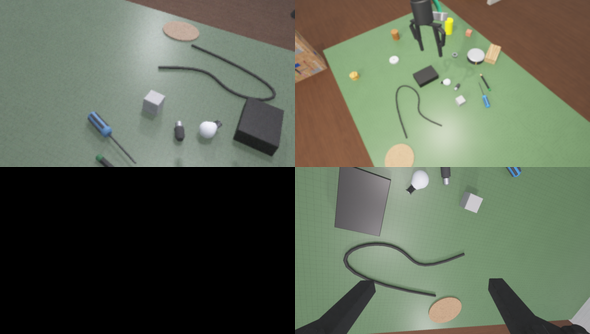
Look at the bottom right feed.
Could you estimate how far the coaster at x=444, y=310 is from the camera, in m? 0.456 m
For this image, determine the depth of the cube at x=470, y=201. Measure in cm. 29.8 cm
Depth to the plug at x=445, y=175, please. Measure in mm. 276 mm
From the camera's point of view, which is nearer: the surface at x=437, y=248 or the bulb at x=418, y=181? the bulb at x=418, y=181
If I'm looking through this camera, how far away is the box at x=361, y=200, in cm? 24.5 cm
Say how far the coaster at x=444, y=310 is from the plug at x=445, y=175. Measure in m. 0.363 m
